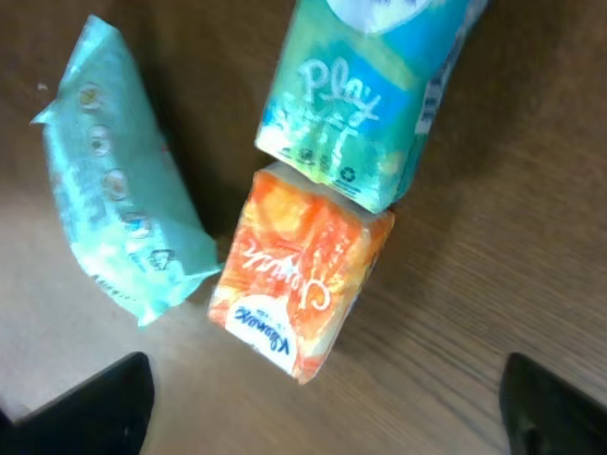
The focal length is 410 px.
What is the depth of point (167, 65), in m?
0.194
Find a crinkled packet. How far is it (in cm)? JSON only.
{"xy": [142, 245], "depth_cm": 17.1}
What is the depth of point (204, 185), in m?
0.199
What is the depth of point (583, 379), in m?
0.134
